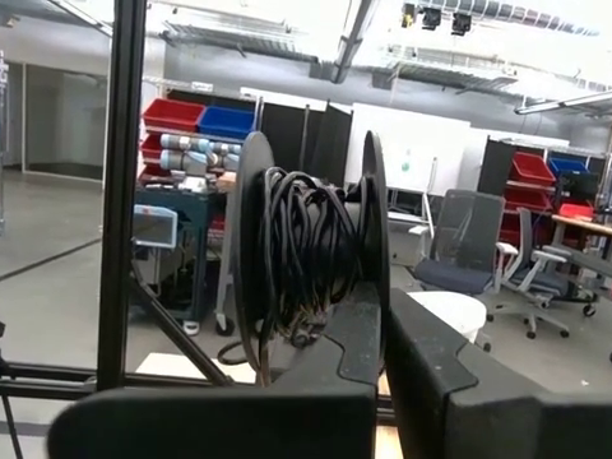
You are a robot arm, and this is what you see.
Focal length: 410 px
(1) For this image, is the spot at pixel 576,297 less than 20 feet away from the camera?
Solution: yes
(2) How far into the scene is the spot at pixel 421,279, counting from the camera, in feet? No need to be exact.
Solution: about 9 feet
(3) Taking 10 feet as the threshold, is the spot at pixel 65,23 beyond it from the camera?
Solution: yes
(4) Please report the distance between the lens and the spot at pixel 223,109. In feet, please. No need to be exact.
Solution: about 12 feet
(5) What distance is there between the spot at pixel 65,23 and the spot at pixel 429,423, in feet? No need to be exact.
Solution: about 22 feet
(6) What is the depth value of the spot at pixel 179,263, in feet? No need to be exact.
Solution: about 9 feet
